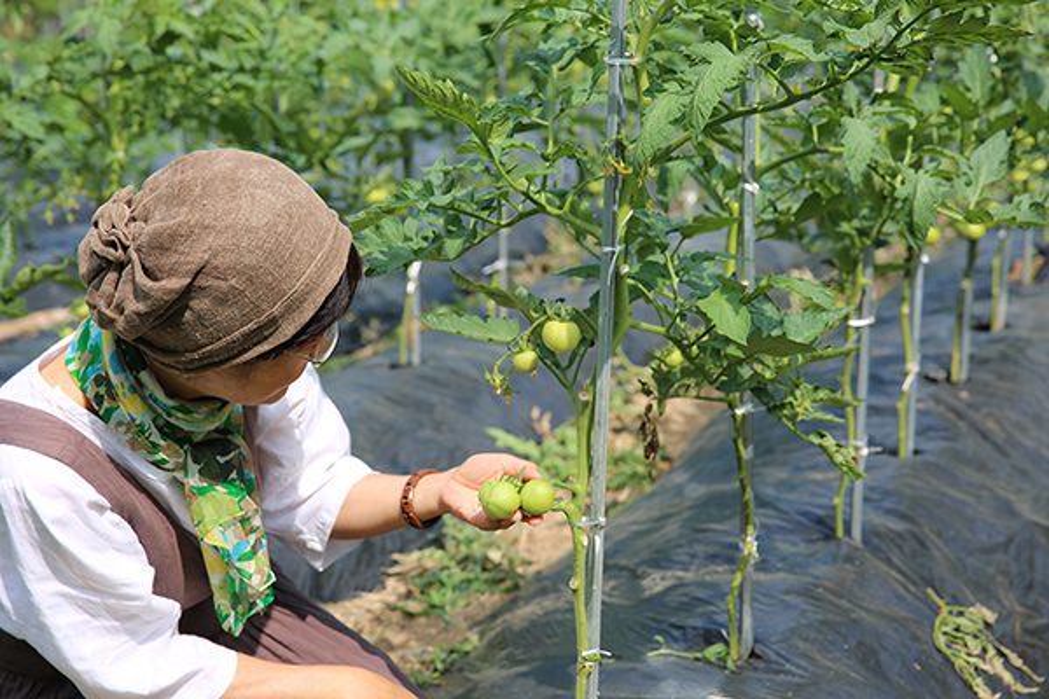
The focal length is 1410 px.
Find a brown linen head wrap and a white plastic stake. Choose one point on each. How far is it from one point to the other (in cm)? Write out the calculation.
Brown linen head wrap: at (212, 261), depth ≈ 158.5 cm
White plastic stake: at (749, 282), depth ≈ 195.2 cm
Offset in the image plane ≈ 66.4 cm
Depth offset = 195.2 - 158.5 = 36.7 cm
Total distance = √(offset in the image plane² + depth offset²) = √(66.4² + 36.7²) = 75.9 cm
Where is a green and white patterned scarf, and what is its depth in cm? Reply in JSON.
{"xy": [189, 462], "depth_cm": 176.1}
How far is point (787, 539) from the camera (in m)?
2.499
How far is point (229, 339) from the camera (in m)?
1.619
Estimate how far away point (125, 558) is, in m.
1.670
